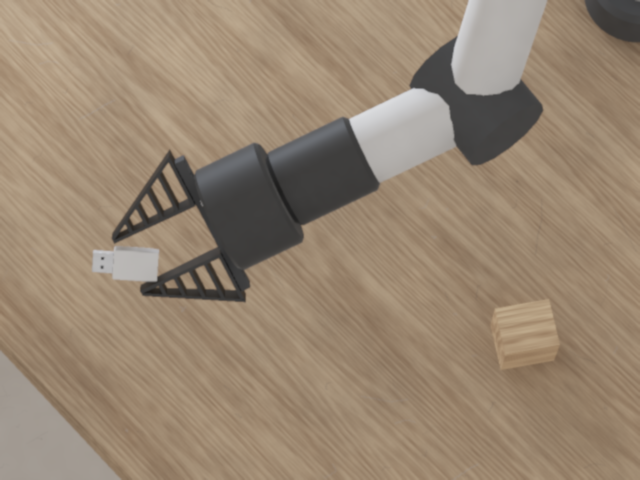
The USB stick seen at (x=127, y=263) lies at roughly 4.0ft from the camera.
The depth of the spot at (x=349, y=360) is 4.3ft.
The USB stick seen at (x=127, y=263) lies at a distance from the spot at (x=530, y=328) of about 0.8ft.
